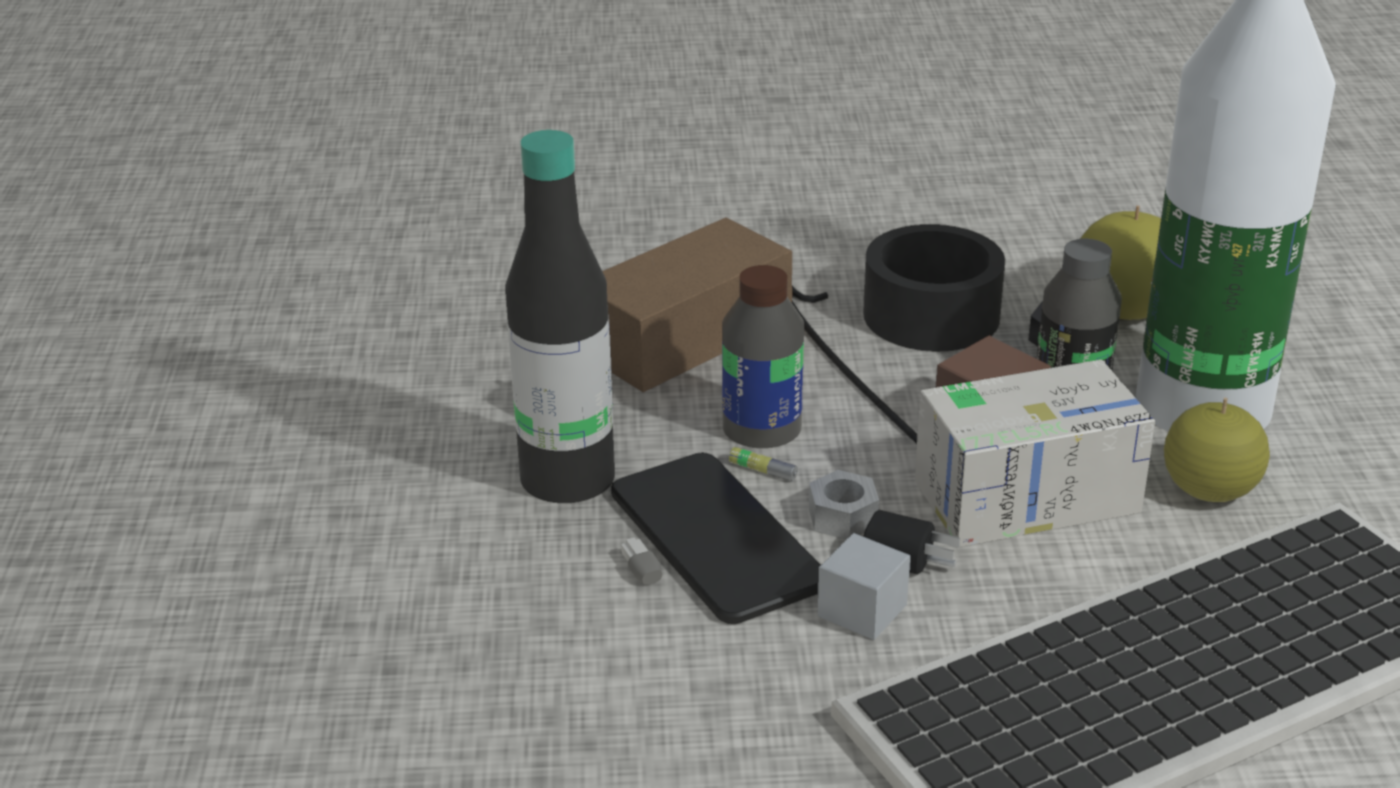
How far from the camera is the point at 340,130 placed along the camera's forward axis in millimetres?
1592

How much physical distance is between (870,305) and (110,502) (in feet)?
1.72

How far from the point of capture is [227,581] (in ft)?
3.55

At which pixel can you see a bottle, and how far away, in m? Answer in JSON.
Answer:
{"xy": [1080, 308], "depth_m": 1.177}

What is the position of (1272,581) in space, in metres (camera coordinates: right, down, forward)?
(0.323, 0.106, 1.045)

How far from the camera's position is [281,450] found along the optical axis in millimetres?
1193

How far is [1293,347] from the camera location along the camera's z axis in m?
1.28

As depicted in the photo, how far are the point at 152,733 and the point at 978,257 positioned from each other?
0.66 m

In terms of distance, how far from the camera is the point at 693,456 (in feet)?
3.83

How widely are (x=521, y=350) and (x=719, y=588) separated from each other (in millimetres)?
182

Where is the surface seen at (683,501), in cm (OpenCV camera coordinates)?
(-1.0, 6.5, 112.9)

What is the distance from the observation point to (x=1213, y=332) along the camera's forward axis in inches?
45.17

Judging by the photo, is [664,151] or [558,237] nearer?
[558,237]

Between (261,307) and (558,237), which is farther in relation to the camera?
(261,307)

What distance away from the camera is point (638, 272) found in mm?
1265

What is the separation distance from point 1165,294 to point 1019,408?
13.8 cm

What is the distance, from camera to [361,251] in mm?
1413

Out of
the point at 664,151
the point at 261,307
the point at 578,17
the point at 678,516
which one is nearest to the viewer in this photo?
the point at 678,516
